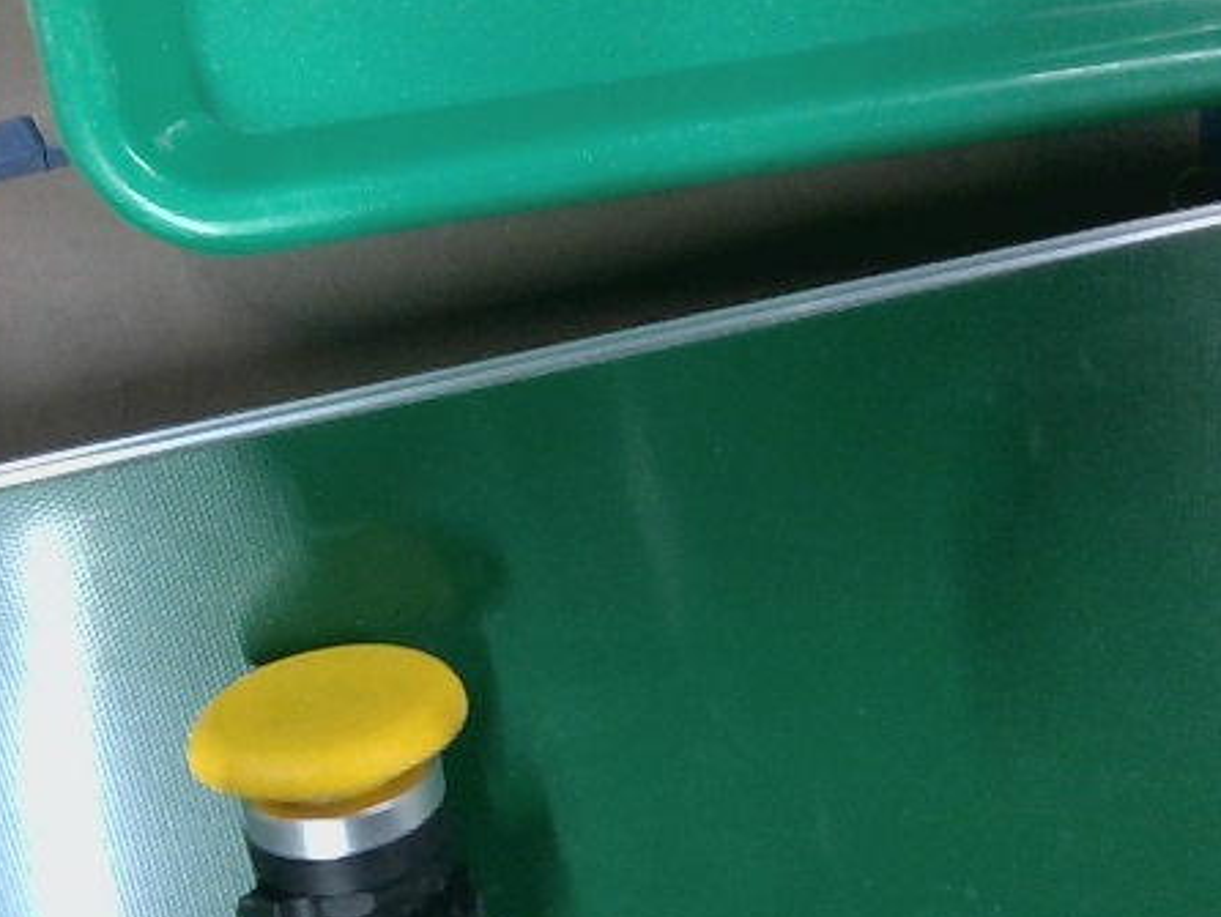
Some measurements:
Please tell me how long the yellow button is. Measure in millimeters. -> 38
